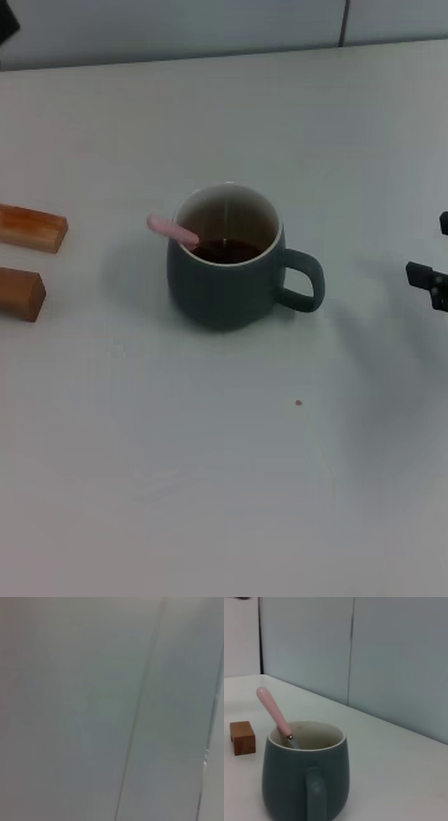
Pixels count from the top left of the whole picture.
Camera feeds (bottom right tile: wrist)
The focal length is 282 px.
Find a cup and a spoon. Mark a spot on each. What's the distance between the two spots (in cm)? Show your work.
Cup: pixel (305, 772), depth ≈ 24.9 cm
Spoon: pixel (274, 710), depth ≈ 29.6 cm
Difference across the image ≈ 6.6 cm
Depth difference = 29.6 − 24.9 = 4.7 cm
Straight-line distance = √(difference across the image² + depth difference²) = √(6.6² + 4.7²) = 8.1 cm
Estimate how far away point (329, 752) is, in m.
0.26
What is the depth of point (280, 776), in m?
0.26
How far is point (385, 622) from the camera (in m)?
0.55
